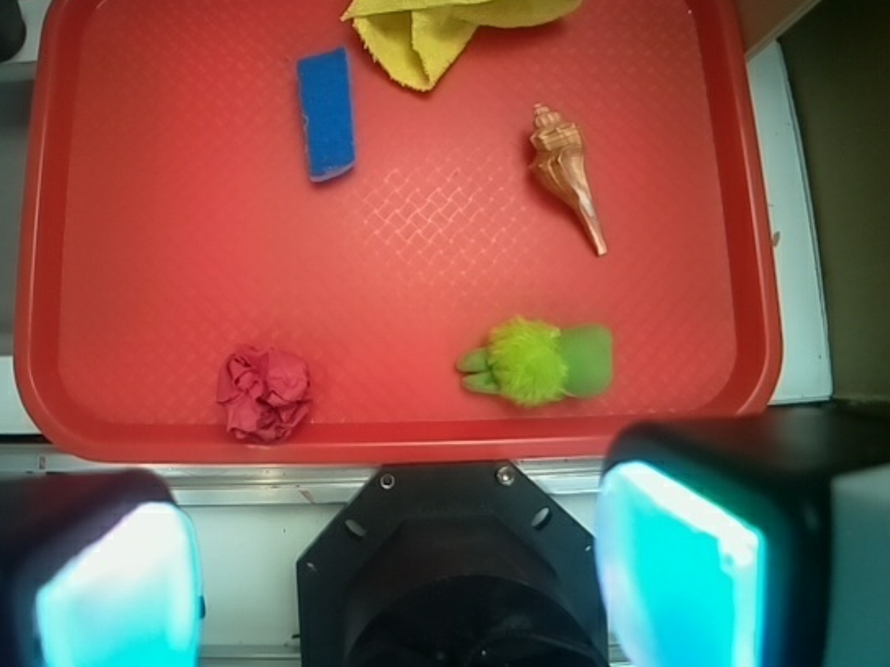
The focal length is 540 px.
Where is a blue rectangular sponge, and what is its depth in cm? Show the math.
Pixel: (326, 115)
Edges: (321, 53), (333, 177)
Span in pixels = sqrt((333 - 321)^2 + (177 - 53)^2) = 125 px
True span ≈ 6.8 cm
Depth = focal length * true span / span in pixels = 540 * 6.8 / 125 = 29.4 cm
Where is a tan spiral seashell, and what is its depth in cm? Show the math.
Pixel: (566, 176)
Edges: (543, 186), (586, 176)
Span in pixels = sqrt((586 - 543)^2 + (186 - 176)^2) = 44 px
True span ≈ 2.2 cm
Depth = focal length * true span / span in pixels = 540 * 2.2 / 44 = 27.0 cm
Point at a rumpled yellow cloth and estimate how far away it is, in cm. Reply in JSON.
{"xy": [453, 2], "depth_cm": 27.8}
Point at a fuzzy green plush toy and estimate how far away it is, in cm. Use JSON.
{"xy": [540, 361], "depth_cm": 25.7}
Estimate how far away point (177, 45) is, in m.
0.306
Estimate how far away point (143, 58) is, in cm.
30.5
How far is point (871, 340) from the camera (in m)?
0.278
